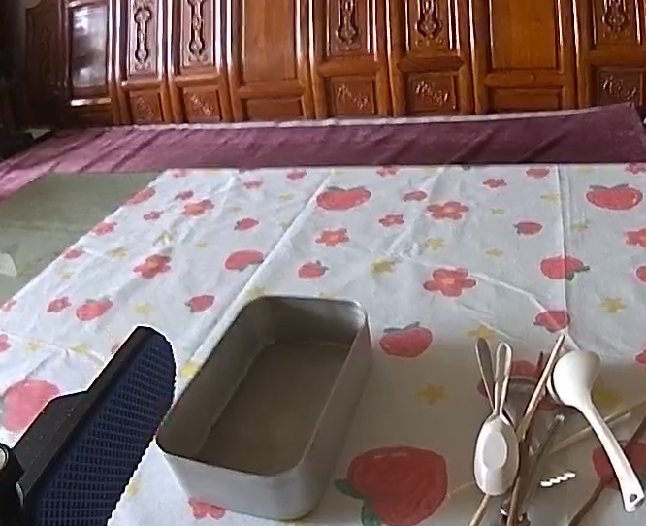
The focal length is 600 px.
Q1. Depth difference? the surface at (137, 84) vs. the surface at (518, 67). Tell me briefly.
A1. Roughly 44 cm farther from the camera.

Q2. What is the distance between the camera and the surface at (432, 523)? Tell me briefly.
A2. About 39 cm.

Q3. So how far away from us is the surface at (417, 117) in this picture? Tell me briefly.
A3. 147 cm or so.

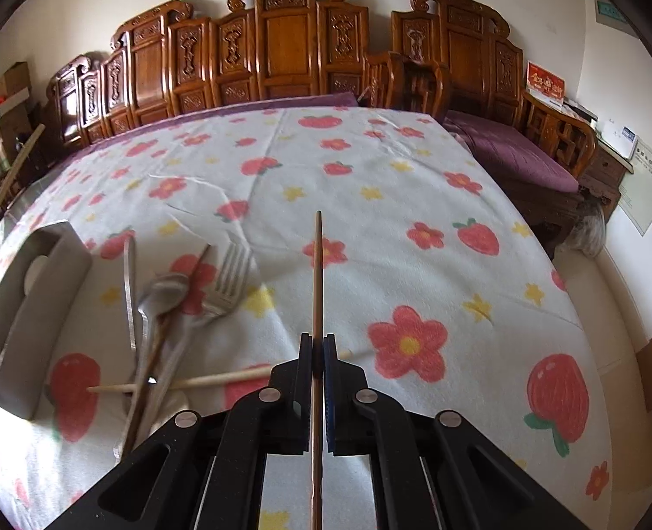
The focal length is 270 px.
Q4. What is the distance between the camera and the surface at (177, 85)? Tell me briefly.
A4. About 91 cm.

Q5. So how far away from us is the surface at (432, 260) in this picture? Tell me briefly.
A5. 21 cm or so.

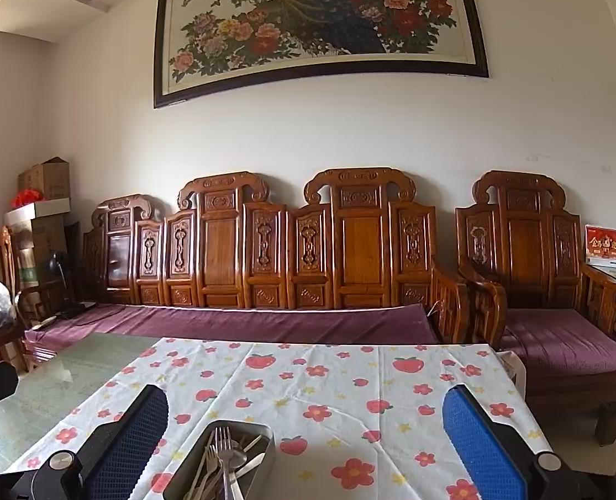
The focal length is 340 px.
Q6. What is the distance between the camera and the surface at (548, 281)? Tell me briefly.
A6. About 134 cm.

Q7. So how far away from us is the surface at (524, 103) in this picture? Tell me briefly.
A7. 137 cm or so.

